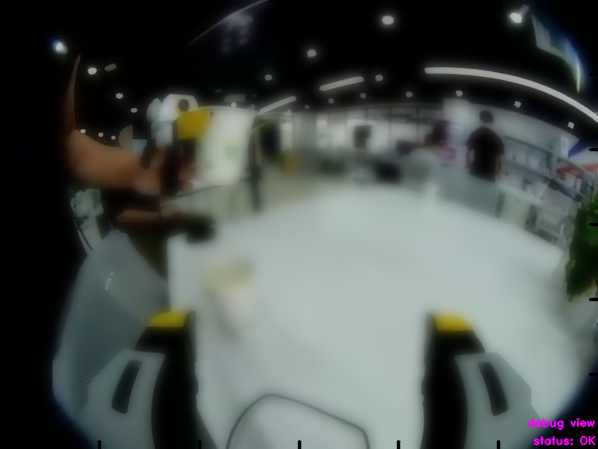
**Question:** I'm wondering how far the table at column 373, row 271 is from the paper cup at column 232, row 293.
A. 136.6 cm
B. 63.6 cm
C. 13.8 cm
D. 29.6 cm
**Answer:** D

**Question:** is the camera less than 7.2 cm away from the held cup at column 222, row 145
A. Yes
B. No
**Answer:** B

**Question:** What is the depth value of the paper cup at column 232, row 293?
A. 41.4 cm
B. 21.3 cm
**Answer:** B

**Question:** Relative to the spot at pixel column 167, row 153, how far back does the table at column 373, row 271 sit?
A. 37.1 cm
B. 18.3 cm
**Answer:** B

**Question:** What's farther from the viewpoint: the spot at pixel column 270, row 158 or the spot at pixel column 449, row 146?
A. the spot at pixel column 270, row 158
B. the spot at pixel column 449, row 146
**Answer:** A

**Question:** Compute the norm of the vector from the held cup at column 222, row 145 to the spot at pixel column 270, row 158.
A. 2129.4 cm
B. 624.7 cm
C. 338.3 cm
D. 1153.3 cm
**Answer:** B

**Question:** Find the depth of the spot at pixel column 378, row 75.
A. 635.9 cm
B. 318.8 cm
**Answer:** B

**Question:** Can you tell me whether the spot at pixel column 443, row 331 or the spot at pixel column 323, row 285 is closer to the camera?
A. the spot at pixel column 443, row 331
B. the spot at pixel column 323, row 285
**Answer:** A

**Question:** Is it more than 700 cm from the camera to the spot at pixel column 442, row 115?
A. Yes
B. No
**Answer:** B

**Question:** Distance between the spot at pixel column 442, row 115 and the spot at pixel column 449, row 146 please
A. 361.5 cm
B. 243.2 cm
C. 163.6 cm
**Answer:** B

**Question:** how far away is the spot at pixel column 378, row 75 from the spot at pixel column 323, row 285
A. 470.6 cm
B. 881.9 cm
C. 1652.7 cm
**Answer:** A

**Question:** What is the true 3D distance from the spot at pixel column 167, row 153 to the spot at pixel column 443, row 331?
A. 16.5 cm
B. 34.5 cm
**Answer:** B

